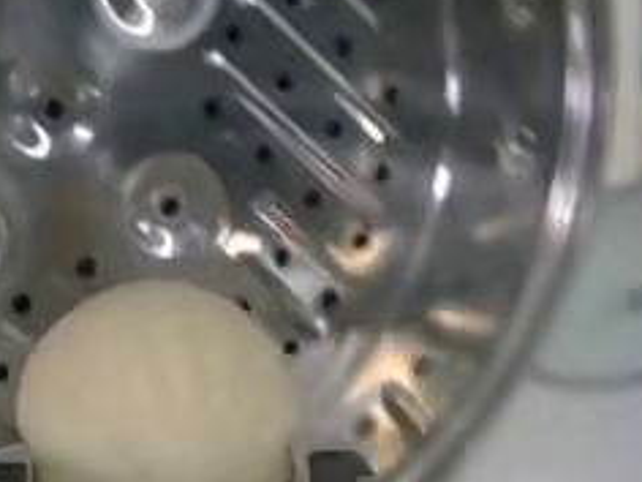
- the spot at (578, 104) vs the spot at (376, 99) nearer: The spot at (578, 104).
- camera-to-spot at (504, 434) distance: 55.5 centimeters.
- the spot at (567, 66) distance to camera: 27.3 centimeters.
